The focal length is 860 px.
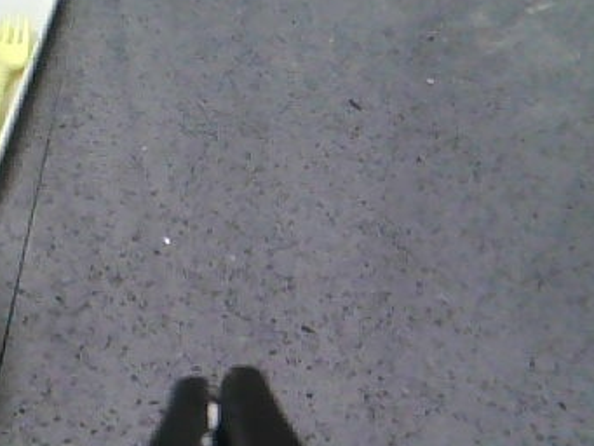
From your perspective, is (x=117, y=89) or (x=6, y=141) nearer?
(x=6, y=141)

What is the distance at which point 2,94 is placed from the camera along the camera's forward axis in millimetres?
453

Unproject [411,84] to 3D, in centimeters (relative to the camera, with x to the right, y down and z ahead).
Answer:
(6.8, -8.3, 52.0)

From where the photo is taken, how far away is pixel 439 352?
363 millimetres

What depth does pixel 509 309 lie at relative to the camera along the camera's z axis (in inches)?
15.18

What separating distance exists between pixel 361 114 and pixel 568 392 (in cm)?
20.1

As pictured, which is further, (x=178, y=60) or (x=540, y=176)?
(x=178, y=60)

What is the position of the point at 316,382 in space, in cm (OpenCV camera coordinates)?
(0.7, 6.3, 34.5)

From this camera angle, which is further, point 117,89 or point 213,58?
point 213,58

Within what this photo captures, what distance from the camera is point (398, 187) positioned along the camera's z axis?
44.4cm

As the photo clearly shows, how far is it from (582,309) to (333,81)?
20.4cm

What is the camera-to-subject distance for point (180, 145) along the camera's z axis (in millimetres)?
455

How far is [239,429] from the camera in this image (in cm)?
9.6

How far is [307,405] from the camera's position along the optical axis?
0.34 meters

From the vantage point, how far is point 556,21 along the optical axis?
1.944 ft

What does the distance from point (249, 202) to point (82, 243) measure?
0.09m

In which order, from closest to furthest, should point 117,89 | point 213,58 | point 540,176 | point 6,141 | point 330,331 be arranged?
point 330,331, point 6,141, point 540,176, point 117,89, point 213,58

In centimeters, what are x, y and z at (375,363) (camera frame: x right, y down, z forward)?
(3.1, 5.7, 35.6)

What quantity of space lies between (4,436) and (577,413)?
0.717ft

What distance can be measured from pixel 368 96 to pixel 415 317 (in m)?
0.17

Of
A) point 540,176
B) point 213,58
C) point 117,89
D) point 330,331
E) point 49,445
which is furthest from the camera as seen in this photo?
point 213,58

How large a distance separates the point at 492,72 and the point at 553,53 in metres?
0.05

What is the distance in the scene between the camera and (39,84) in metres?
0.49
